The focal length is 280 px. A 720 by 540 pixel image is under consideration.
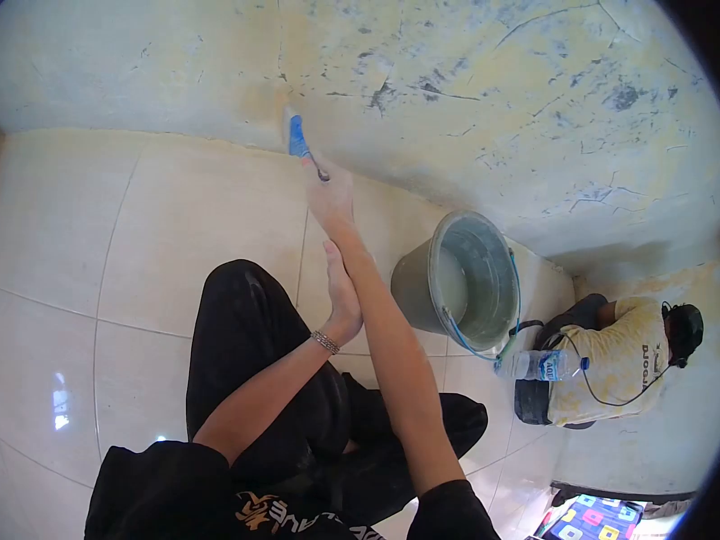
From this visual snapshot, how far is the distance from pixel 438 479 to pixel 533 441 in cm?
101.6

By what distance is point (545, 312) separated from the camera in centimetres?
92.3

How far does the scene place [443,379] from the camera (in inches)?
26.07

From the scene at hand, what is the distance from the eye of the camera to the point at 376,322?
30.8cm

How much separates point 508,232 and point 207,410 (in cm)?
96.7

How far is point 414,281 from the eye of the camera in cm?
59.7

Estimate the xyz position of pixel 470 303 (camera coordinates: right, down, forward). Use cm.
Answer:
(27.3, 7.9, 64.2)

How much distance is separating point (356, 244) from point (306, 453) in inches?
12.93

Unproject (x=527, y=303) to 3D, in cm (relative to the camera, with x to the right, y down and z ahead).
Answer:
(64.0, 12.0, 90.7)

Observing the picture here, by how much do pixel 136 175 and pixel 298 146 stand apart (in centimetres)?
36.8

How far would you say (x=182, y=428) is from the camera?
1.012 feet

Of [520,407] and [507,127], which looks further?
[520,407]

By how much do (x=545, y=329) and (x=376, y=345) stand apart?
93.8 centimetres

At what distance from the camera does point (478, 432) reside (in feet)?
1.50

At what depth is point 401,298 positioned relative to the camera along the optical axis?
606 millimetres

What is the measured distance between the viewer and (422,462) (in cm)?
21.9

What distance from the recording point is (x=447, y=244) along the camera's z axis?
0.66 metres

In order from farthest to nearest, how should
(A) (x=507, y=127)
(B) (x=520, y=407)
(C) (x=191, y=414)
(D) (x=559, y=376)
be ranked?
(B) (x=520, y=407)
(D) (x=559, y=376)
(A) (x=507, y=127)
(C) (x=191, y=414)

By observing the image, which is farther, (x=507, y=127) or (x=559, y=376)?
(x=559, y=376)

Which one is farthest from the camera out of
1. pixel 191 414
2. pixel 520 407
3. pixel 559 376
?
pixel 520 407

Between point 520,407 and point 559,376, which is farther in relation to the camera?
point 520,407

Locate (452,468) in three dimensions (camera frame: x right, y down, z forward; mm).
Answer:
(102, 199, 217)

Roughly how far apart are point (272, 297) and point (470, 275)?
1.632 ft
